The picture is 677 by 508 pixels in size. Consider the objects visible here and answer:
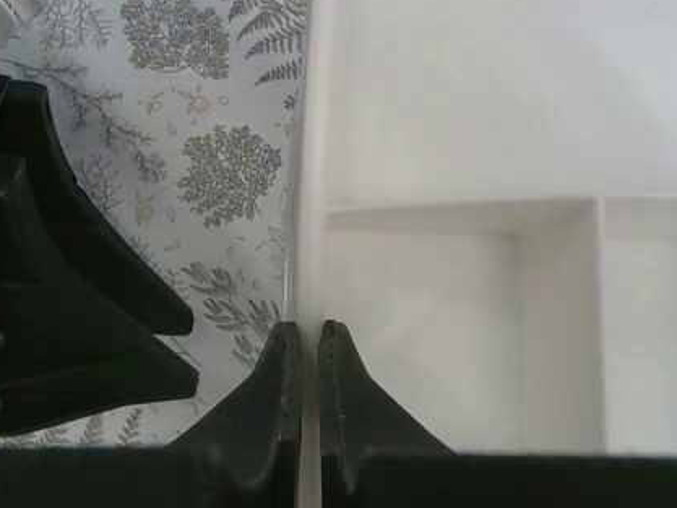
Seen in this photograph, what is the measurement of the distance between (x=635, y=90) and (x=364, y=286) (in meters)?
0.098

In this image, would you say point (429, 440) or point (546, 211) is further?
point (546, 211)

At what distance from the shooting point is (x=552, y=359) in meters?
0.176

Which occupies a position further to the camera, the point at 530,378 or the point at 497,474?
the point at 530,378

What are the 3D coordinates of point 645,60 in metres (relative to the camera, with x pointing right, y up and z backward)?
(0.090, 0.057, -0.189)

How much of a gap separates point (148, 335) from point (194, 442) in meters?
0.167

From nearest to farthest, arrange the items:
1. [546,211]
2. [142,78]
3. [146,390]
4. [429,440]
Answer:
[429,440], [546,211], [146,390], [142,78]

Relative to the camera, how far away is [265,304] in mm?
367

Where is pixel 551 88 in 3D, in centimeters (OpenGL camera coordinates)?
(6.1, 4.7, -18.3)

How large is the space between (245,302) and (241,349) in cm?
2.7

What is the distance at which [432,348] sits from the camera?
177mm

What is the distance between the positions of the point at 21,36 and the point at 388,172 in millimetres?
301

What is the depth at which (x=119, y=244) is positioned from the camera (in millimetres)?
257

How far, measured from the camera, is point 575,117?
0.600 feet

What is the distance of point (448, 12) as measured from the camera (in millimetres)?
183

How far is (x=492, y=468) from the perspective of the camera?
0.033 m

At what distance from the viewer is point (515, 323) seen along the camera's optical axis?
0.599ft

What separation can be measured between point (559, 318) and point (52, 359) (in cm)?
16.5

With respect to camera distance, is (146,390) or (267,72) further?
(267,72)

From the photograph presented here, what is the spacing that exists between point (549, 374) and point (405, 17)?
108mm

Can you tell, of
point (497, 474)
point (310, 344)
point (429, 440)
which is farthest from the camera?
point (310, 344)

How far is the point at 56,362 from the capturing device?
0.717 ft

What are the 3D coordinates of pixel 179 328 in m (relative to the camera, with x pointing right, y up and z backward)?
(-0.072, -0.034, -0.285)
